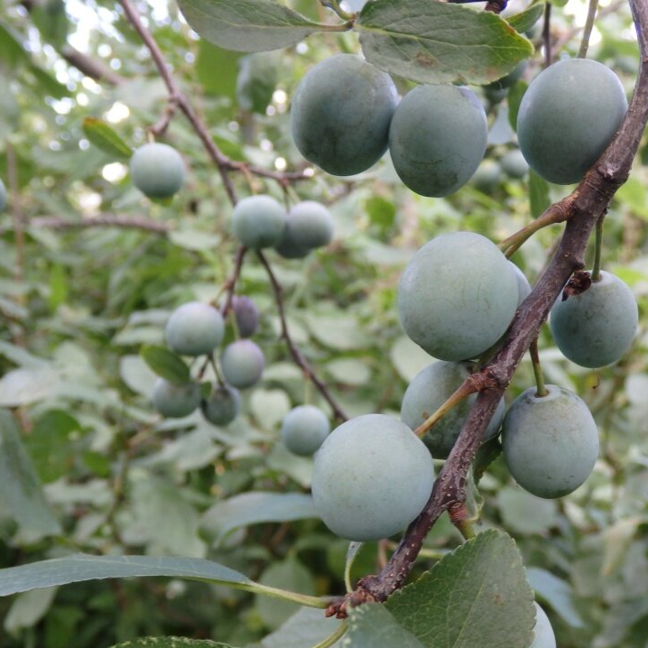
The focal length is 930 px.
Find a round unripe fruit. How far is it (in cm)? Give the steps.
Pixel: (371, 477)
Endpoints: (337, 535), (403, 423)
Size in pixels = sqrt((403 - 337)**2 + (535 - 423)**2) = 130 px
Actual size ~ 2.3 cm
Distance = focal length * actual size / size in pixels = 930 * 2.3 / 130 = 16.5 cm
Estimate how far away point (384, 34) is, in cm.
17.0
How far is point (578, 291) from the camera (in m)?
0.194
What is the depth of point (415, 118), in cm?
18.7
